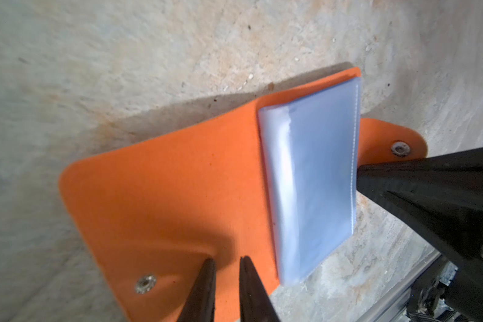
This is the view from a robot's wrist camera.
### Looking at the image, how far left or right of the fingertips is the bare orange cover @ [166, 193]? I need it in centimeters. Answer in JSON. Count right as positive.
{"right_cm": -2.2}

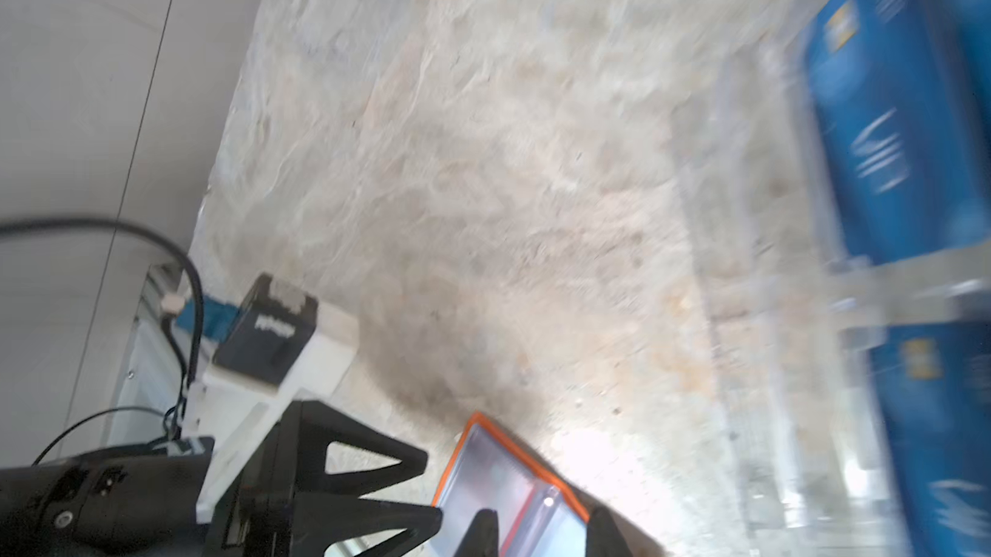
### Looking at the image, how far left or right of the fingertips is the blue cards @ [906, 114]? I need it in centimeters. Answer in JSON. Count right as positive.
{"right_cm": 11.2}

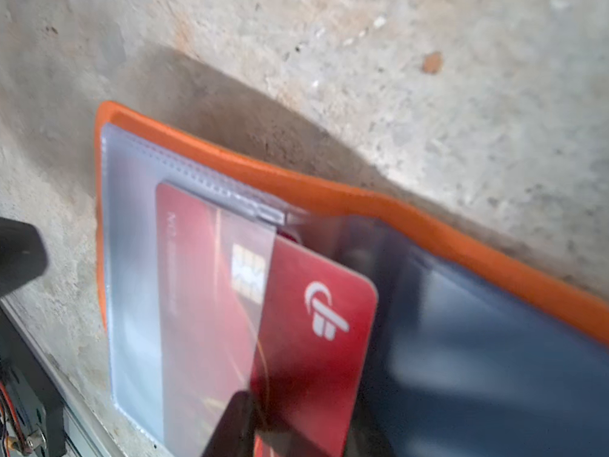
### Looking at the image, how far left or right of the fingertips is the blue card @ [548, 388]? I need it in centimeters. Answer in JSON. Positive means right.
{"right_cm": 4.2}

